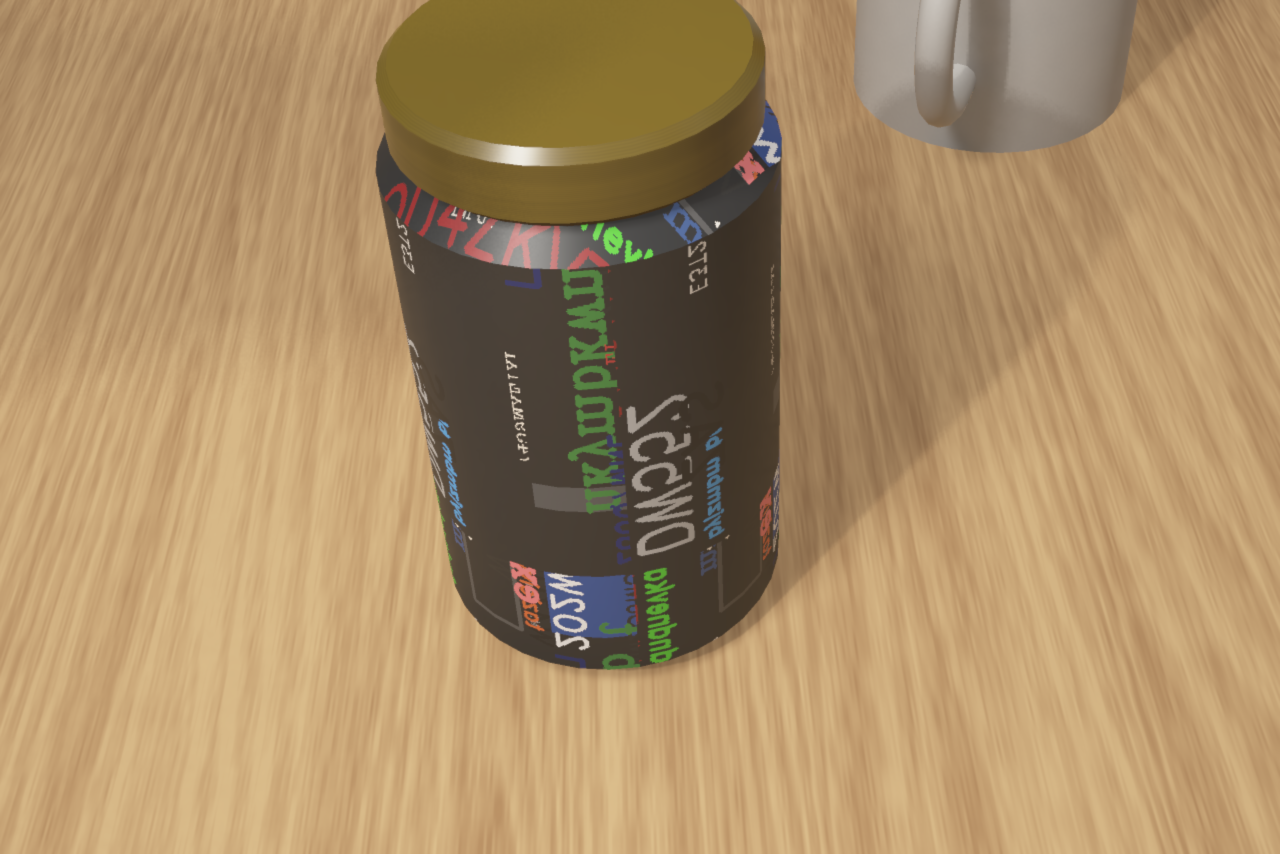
Operator: camera-to-spot at pixel [74, 460] minus camera-to-jar at pixel [592, 312]?
Robot: 5.0 inches
Operator: Is the distance from the camera to the spot at pixel [1081, 104] smaller than the distance from the camera to the spot at pixel [440, 250]? (yes/no)
Robot: No
Operator: camera to the spot at pixel [82, 208] distance pls
Robot: 19.0 inches
Operator: Measure the straight-line distance from the spot at pixel [82, 208] to the spot at pixel [64, 346].
Robot: 2.5 inches
Operator: What distance is the spot at pixel [1103, 144] from the camera at?
Robot: 18.9 inches
Operator: What is the true 3D distance from the spot at pixel [1081, 170] to the jar at pixel [592, 312]?
Robot: 9.4 inches
Operator: i need the depth for the spot at pixel [1081, 170]
Robot: 18.5 inches
